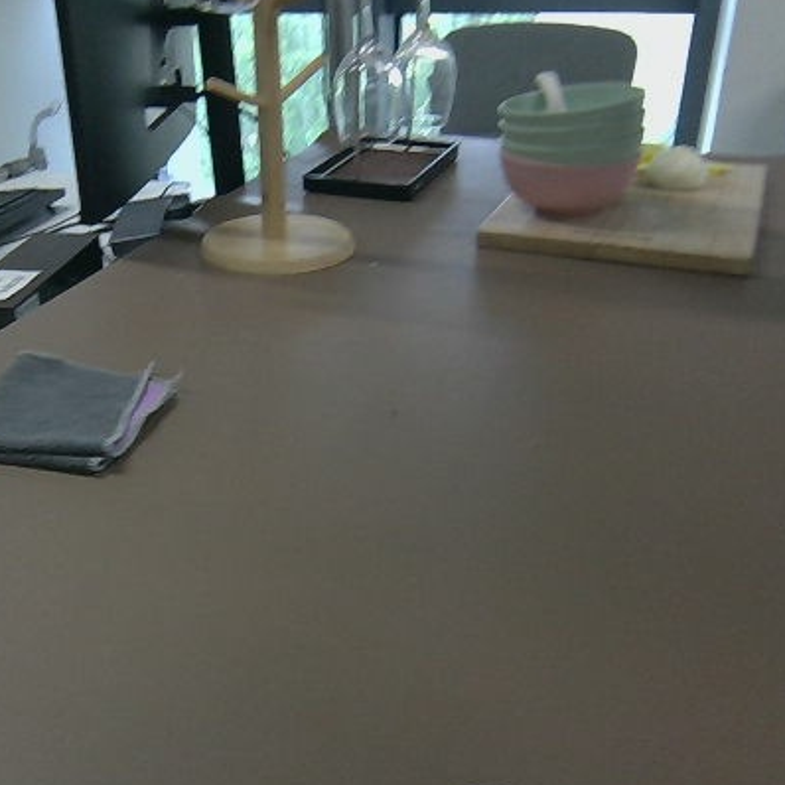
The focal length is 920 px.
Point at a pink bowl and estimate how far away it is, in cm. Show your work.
Pixel: (555, 188)
Edge pixels: (508, 183), (626, 188)
Span in the image = sqrt((626 - 508)^2 + (188 - 183)^2) = 118 px
Real span ≈ 10.7 cm
Distance = focal length * real span / span in the image = 920 * 10.7 / 118 = 83.4 cm
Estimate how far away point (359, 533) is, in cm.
49.0
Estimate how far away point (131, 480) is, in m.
0.54
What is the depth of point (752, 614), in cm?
42.5
